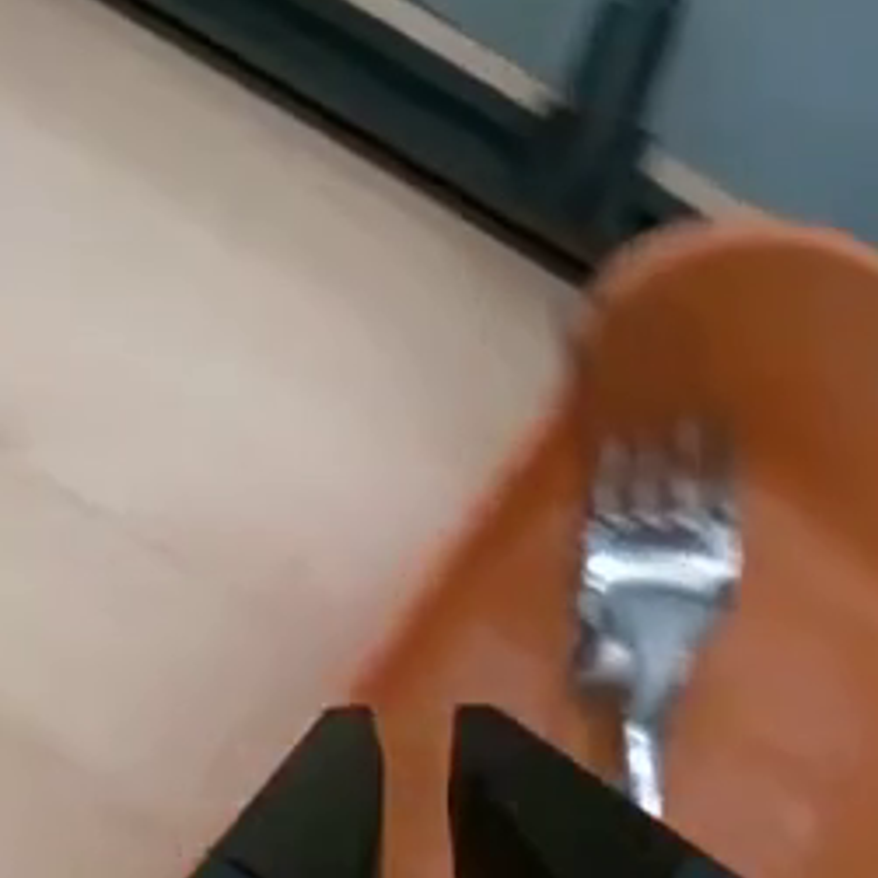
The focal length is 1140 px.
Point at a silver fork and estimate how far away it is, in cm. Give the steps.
Location: (662, 543)
Edges: (577, 609), (716, 623)
Apparent size = √((716 − 577)² + (623 − 609)²) = 140 px
Physical size ≈ 2.4 cm
Distance = focal length × physical size / apparent size = 1140 × 2.4 / 140 = 19.5 cm
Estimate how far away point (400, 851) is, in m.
0.240
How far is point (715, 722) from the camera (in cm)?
23.9
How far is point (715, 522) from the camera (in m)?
0.197
